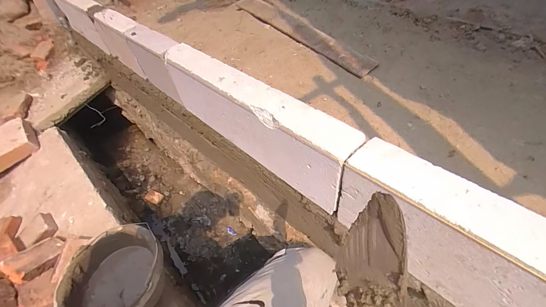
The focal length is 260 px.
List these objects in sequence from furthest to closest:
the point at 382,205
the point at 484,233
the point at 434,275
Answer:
1. the point at 434,275
2. the point at 484,233
3. the point at 382,205

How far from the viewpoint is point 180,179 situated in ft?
5.233

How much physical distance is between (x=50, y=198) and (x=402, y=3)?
1.955 metres

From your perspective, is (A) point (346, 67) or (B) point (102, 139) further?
(B) point (102, 139)

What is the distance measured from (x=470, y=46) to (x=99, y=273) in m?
1.523

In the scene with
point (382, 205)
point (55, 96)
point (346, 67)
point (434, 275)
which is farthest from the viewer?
point (55, 96)

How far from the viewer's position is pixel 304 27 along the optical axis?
3.708 feet

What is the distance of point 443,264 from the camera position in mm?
380

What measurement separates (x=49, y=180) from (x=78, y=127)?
2.188ft

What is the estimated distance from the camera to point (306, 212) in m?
0.637

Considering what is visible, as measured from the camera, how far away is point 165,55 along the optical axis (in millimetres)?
765

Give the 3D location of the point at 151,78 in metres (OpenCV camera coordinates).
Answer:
(-0.478, -0.295, 1.014)

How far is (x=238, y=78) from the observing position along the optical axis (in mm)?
593

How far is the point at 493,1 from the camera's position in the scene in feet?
4.593

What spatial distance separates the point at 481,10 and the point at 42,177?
88.45 inches

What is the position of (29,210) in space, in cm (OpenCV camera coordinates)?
(-104.8, 24.5, 111.1)

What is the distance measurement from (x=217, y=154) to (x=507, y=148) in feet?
2.722

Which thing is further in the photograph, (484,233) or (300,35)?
(300,35)

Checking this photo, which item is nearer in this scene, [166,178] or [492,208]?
[492,208]

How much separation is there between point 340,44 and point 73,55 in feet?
6.798

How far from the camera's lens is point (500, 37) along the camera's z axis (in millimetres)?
1080

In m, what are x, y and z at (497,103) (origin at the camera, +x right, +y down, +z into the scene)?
(0.653, -0.145, 0.751)

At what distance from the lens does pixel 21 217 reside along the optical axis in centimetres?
108.8
